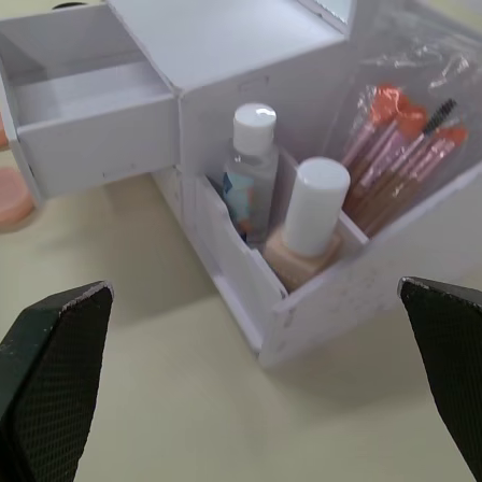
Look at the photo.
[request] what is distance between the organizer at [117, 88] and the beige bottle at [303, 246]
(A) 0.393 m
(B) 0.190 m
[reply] B
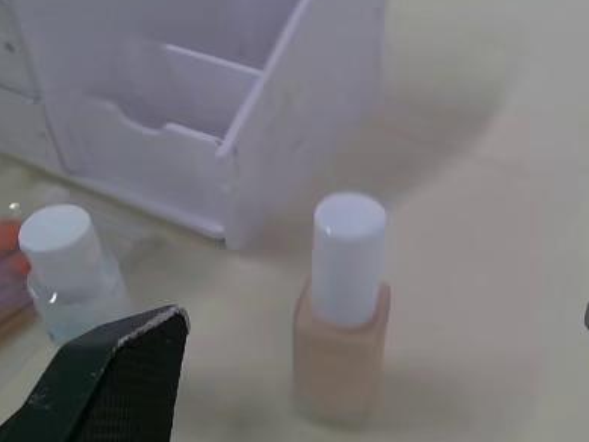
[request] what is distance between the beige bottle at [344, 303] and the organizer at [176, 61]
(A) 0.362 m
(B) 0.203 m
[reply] B
